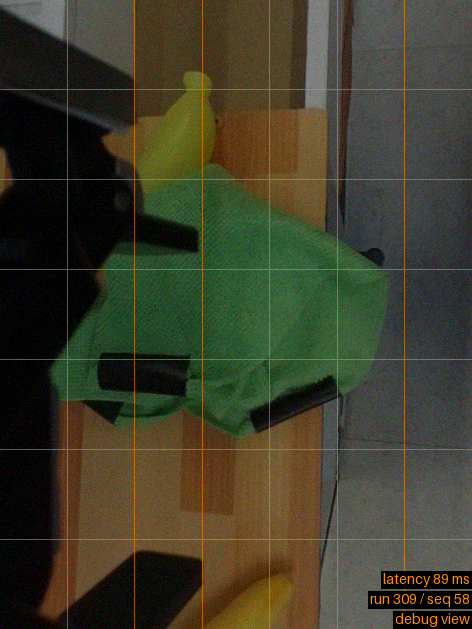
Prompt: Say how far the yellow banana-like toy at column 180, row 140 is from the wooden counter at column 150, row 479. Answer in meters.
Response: 0.186 metres.

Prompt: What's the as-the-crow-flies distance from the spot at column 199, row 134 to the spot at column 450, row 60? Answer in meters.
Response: 0.724 metres.

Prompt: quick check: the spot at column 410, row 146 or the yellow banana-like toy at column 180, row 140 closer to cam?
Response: The yellow banana-like toy at column 180, row 140.

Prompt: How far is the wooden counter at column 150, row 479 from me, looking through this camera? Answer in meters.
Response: 0.305 metres.

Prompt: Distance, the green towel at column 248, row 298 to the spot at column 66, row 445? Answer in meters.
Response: 0.139 metres.

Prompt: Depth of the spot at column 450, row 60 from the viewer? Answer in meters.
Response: 0.860 metres.

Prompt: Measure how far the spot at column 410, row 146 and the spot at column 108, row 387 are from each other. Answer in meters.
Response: 0.742 metres.

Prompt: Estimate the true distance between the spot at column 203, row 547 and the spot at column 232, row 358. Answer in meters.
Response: 0.109 metres.

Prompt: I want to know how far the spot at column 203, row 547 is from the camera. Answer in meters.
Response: 0.297 metres.

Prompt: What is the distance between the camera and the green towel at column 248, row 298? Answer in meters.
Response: 0.272 metres.

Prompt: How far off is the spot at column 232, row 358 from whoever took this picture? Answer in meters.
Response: 0.267 metres.

